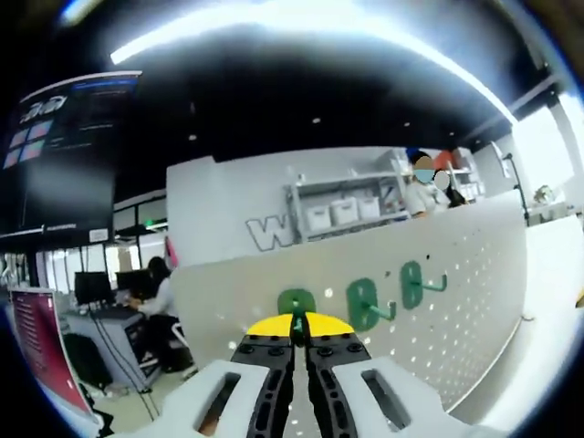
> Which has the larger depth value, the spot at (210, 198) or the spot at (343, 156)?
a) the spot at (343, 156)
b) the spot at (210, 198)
a)
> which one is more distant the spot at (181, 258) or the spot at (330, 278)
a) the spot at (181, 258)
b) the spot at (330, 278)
a)
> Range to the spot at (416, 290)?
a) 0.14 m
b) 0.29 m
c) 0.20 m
a)
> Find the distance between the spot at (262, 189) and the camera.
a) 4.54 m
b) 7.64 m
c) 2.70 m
c)
